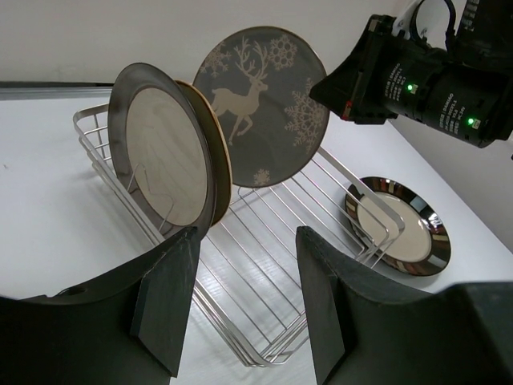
The straight-line distance between the gripper tips and the dish rack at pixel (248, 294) is 31.0 cm.
Lining my fingers up with the tan plate at pixel (207, 118) takes a sideways move of 4.9 cm left.
The grey patterned plate at pixel (257, 78) sits 31.1 cm from the gripper's fingertips.
